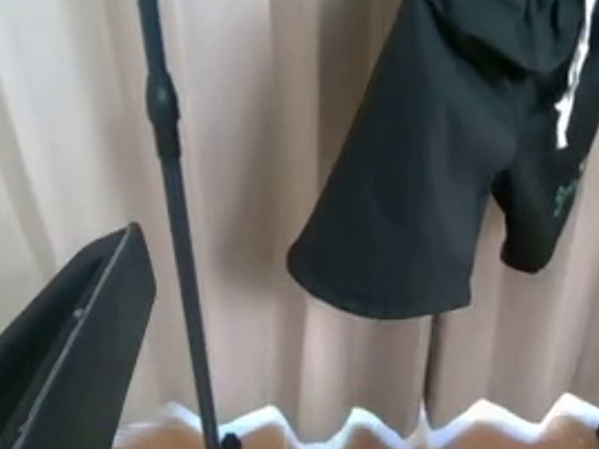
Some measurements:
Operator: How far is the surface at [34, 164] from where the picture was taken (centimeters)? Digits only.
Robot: 114.7
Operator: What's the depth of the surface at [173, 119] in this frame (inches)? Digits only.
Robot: 32.2
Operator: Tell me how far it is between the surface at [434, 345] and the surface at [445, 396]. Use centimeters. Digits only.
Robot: 15.4
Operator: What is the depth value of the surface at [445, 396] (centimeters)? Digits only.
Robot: 136.9
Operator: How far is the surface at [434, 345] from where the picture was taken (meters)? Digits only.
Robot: 1.276
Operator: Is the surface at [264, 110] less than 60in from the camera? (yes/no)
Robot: Yes.
